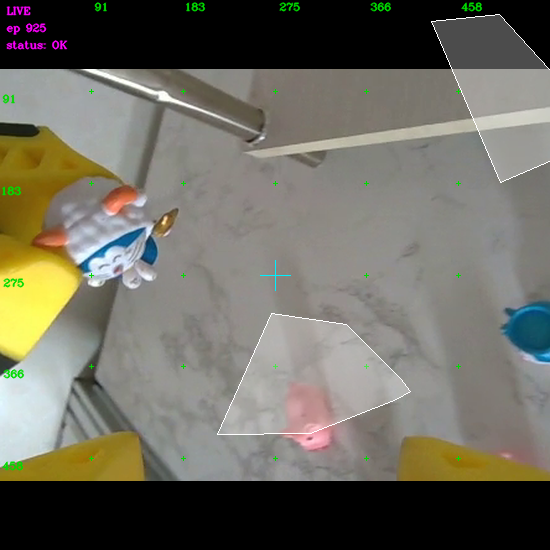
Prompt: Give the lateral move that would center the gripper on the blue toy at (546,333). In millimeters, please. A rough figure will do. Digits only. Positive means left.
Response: -119

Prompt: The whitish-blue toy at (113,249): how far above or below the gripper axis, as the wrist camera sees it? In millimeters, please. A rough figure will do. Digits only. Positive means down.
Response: -21

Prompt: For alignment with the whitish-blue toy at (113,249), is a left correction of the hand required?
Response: yep

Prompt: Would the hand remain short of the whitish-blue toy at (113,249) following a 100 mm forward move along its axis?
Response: nope

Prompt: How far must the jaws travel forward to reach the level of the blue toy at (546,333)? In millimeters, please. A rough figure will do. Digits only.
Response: 111

